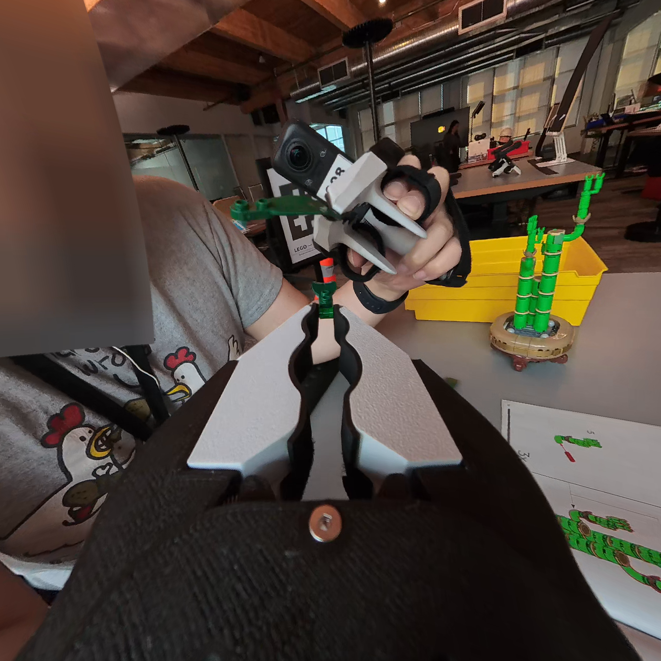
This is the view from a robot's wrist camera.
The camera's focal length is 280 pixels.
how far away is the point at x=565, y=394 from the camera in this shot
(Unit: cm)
Roughly 35.0 cm.
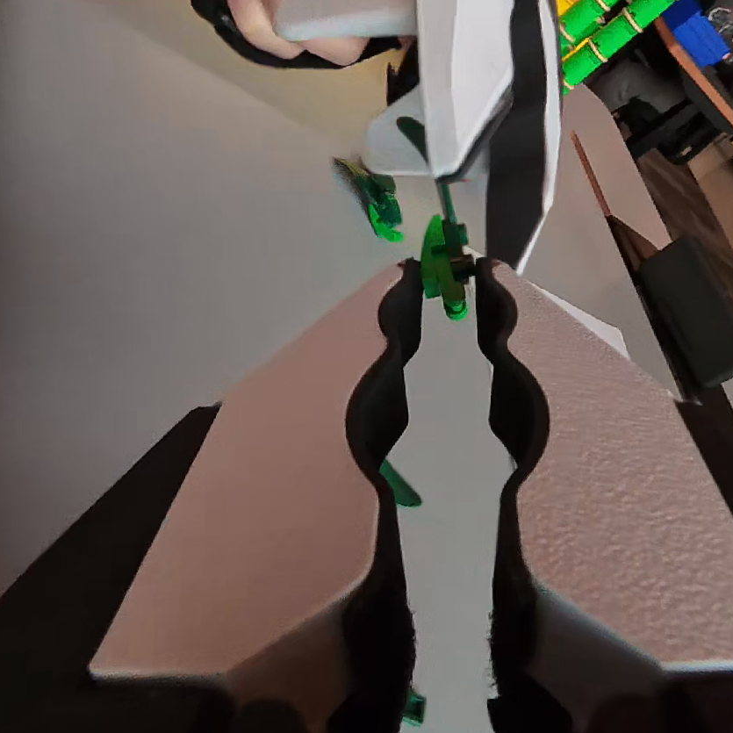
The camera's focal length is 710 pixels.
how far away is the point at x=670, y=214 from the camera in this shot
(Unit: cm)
Roughly 397.6 cm.
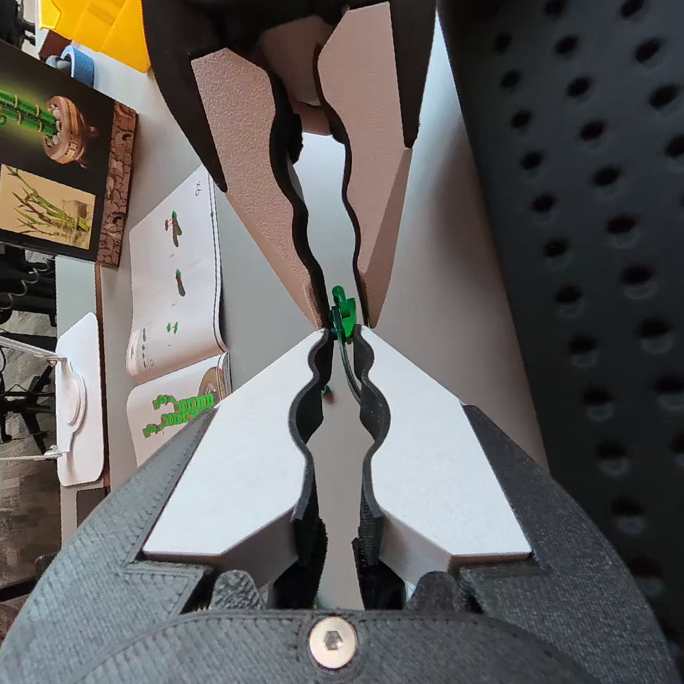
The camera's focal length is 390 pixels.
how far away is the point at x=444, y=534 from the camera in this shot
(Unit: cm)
Roughly 6.4 cm.
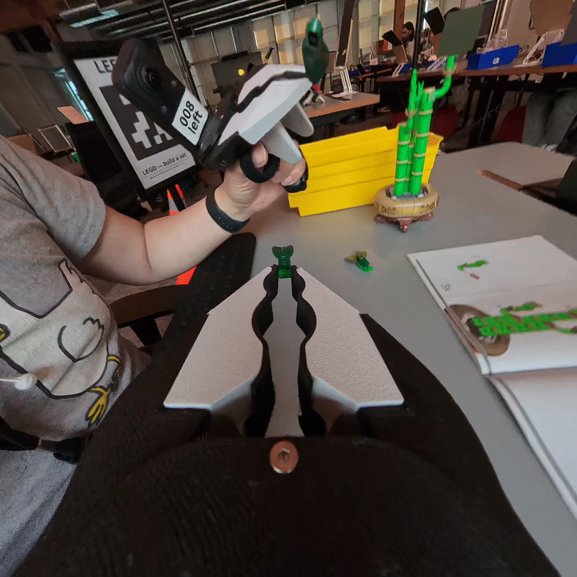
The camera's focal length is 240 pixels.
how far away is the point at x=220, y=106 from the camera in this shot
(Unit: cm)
Roughly 24.9 cm.
